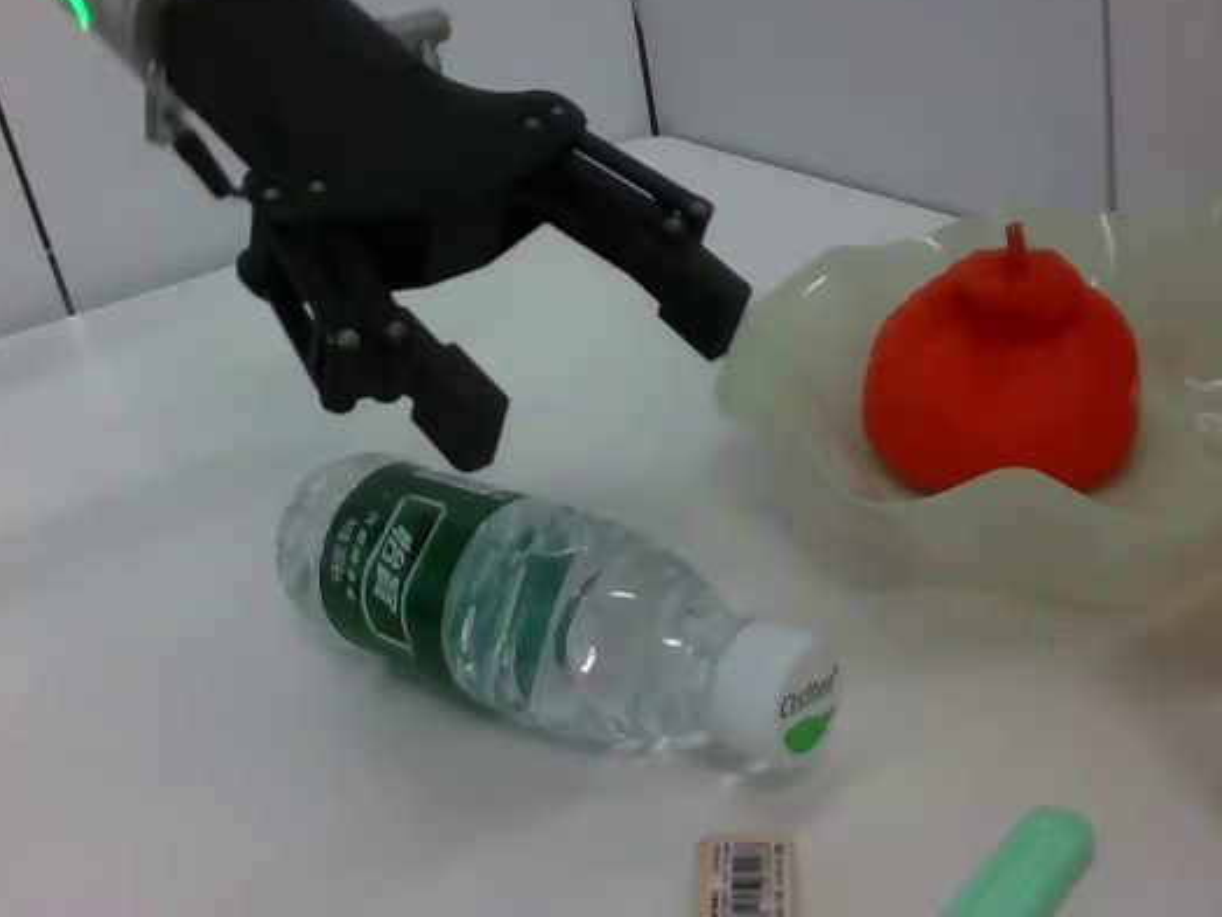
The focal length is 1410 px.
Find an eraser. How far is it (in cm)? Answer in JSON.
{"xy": [749, 883], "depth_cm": 31.3}
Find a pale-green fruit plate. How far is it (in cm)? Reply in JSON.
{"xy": [826, 474], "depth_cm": 38.3}
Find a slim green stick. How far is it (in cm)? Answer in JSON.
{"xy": [1024, 873], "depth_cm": 30.6}
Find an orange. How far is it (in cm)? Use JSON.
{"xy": [1001, 369], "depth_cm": 43.5}
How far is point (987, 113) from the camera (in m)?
0.648
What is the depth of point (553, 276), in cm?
73.1
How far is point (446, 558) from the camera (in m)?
0.378
